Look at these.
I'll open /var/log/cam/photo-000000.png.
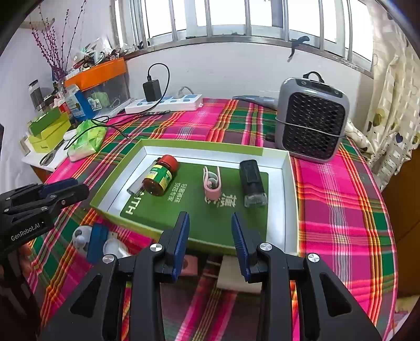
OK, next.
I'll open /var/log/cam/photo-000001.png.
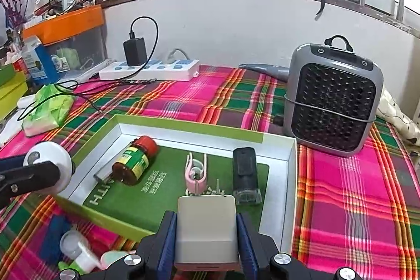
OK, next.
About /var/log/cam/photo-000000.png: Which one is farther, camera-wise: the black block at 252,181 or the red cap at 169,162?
Seen from the camera, of the black block at 252,181 and the red cap at 169,162 the further one is the red cap.
